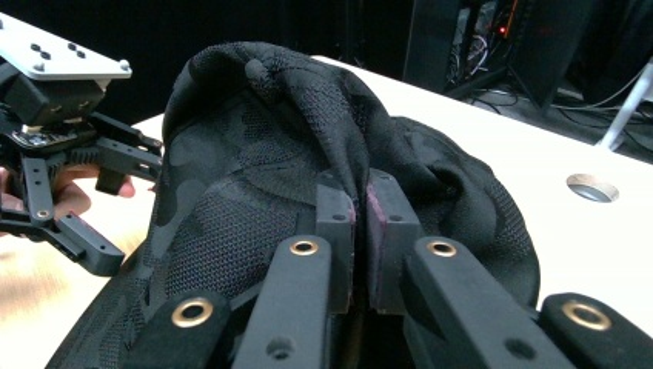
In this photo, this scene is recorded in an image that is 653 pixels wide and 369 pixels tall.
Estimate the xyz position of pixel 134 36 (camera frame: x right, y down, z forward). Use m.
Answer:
(-0.545, -0.423, 0.948)

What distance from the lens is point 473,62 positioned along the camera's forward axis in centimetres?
169.5

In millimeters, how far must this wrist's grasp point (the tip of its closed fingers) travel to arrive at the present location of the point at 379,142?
23

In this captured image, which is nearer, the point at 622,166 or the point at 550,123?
the point at 622,166

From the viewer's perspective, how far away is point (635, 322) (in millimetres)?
250

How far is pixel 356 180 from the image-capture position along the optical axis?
0.324ft

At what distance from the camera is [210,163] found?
12.7 cm

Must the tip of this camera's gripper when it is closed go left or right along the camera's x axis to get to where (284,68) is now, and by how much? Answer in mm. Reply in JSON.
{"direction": "left", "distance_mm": 22}

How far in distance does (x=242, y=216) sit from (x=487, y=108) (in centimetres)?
184.4

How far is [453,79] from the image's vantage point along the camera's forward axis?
162.2cm

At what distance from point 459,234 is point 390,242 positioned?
0.100ft

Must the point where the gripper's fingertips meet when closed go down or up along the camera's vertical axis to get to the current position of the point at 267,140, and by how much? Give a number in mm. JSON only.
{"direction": "up", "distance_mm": 22}

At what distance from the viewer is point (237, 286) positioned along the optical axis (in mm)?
84

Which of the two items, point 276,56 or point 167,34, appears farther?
point 167,34

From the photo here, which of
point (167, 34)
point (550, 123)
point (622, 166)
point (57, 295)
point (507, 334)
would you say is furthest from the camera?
point (550, 123)

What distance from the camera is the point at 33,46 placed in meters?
0.186

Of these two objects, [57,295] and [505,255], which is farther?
[57,295]

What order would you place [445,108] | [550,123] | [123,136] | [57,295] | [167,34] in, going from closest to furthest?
[123,136], [57,295], [445,108], [167,34], [550,123]

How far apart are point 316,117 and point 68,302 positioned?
12.73 inches

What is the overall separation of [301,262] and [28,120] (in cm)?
22.1

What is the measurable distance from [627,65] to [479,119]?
61.00 inches

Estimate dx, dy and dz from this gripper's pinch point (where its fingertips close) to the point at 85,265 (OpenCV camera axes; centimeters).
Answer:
(-14.4, 3.9, 7.4)

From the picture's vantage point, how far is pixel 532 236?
317 mm

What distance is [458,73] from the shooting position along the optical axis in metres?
1.626

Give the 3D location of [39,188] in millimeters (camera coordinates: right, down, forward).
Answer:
(-162, 2, 187)

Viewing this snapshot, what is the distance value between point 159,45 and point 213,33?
18.4cm

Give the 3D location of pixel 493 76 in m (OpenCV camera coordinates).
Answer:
(0.892, -0.576, 1.772)
